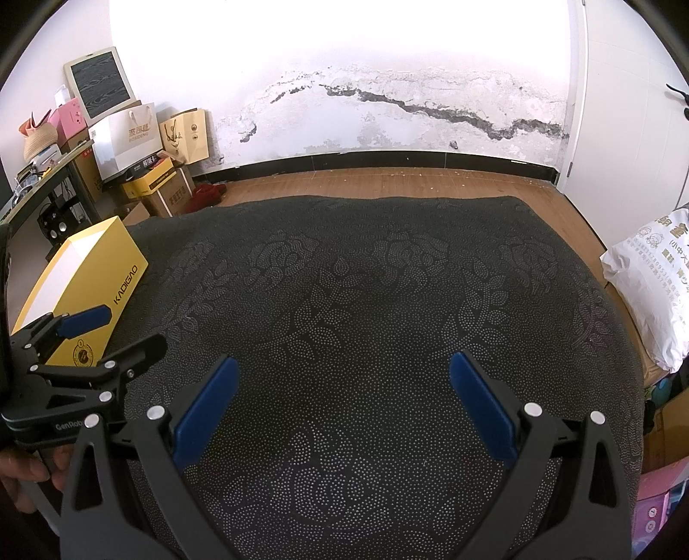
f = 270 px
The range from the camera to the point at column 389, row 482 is 15.2cm.
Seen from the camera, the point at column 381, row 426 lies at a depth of 18.4cm.
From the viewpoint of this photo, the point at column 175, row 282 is 32.3cm away.
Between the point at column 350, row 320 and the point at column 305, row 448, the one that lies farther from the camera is the point at column 350, row 320.
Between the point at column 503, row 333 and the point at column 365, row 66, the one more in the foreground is the point at column 503, row 333.
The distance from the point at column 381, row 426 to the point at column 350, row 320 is 10.6cm.
